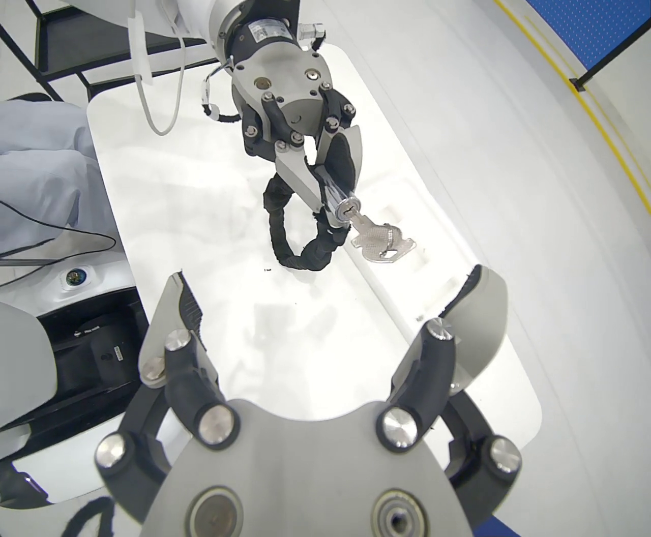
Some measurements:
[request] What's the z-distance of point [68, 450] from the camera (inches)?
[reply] 19.6 in
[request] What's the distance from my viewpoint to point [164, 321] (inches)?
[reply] 3.6 in
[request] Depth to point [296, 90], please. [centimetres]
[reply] 17.6 cm
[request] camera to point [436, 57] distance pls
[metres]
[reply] 1.591 m
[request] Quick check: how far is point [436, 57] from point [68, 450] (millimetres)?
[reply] 2543 mm
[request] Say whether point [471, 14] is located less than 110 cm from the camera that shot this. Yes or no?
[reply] no
